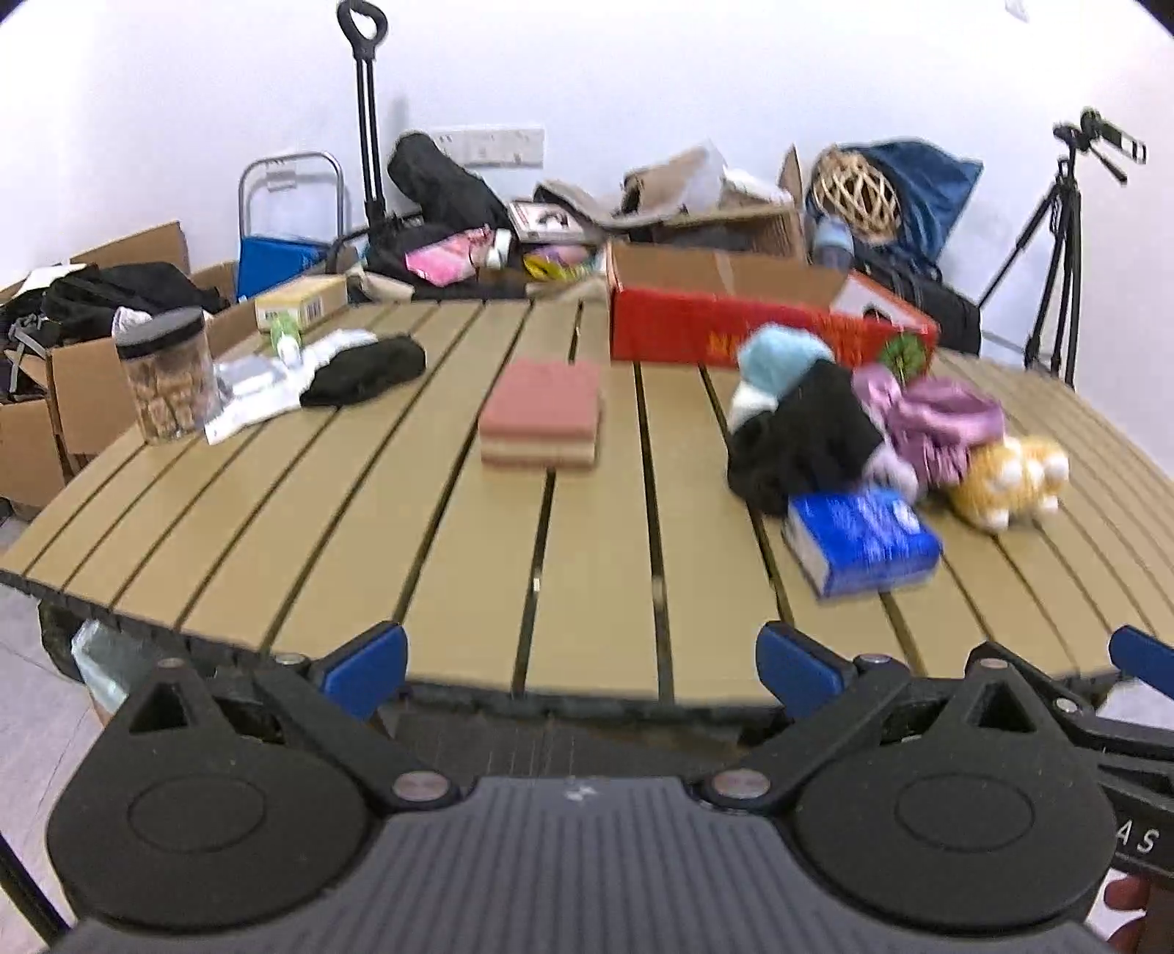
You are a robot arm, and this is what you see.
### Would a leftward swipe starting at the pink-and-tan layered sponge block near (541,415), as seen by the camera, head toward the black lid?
yes

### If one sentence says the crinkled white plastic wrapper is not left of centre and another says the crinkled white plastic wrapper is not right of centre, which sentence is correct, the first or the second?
the second

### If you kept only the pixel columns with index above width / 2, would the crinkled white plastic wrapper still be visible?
no

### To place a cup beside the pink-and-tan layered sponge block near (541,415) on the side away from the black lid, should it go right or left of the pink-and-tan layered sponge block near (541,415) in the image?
right

